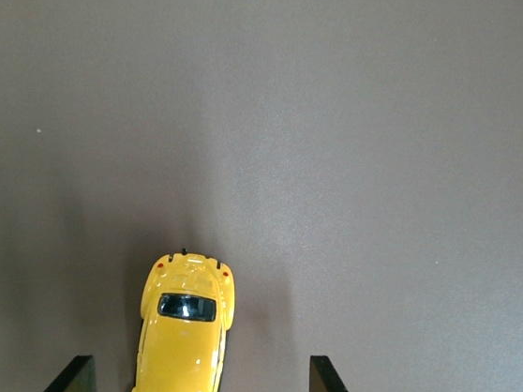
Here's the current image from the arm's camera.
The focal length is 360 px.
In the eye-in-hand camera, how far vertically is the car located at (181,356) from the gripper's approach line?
0.4 cm up
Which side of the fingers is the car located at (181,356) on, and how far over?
1.0 cm left
